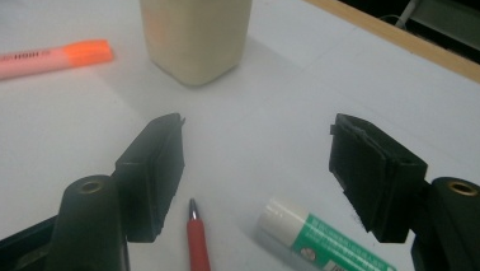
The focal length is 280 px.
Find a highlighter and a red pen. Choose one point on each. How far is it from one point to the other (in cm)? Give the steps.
Highlighter: at (6, 65), depth ≈ 24.4 cm
Red pen: at (200, 264), depth ≈ 16.1 cm
Offset across the image ≈ 22.7 cm
Depth offset = 24.4 − 16.1 = 8.3 cm
Straight-line distance = √(offset across the image² + depth offset²) = √(22.7² + 8.3²) = 24.2 cm
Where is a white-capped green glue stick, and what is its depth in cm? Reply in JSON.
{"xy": [295, 227], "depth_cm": 16.8}
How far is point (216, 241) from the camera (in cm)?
18.1
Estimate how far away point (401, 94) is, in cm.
30.4
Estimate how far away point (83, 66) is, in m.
0.272
